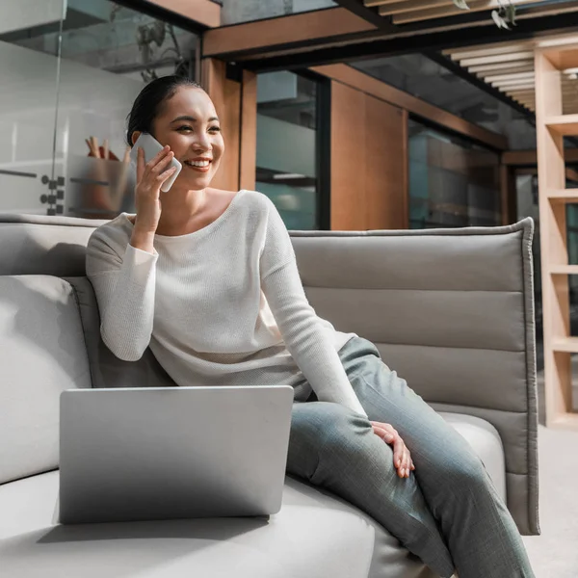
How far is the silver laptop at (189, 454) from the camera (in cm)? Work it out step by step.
Endpoints: (59, 456), (287, 454)
Physical size ≈ 29.5 cm
Size in pixels = √((287 − 59)² + (456 − 454)²) = 228 px
Focal length ≈ 670 px
Depth = focal length × physical size ÷ size in pixels = 670 × 29.5 ÷ 228 = 86.7 cm
